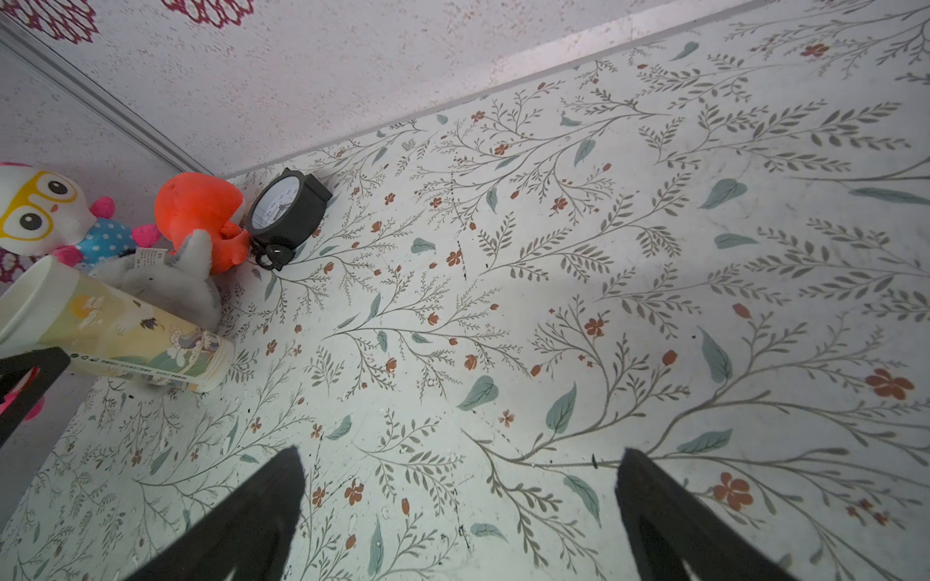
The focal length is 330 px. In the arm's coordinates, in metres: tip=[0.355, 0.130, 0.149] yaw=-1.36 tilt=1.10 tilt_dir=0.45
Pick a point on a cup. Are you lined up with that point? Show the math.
Cup: pixel (117, 335)
Spot straight below the gripper: (557, 494)
Error right in the picture: about -0.355 m
Error up in the picture: about 0.114 m
Picture right, in the arm's axes = (cos(yaw), sin(yaw)) = (cos(-1.36), sin(-1.36)) = (0.209, -0.978)
Picture up, in the arm's axes = (-sin(yaw), cos(yaw)) = (0.978, 0.209)
Move = error right * picture right + error up * picture up = -0.355 * (0.209, -0.978) + 0.114 * (0.978, 0.209) = (0.037, 0.371) m
Goal = tip + move = (0.355, 0.130) + (0.037, 0.371) = (0.392, 0.501) m
Distance to move = sqrt(0.037^2 + 0.371^2) = 0.373 m
Lined up (within 0.02 m)? 0.373 >= 0.02, so no
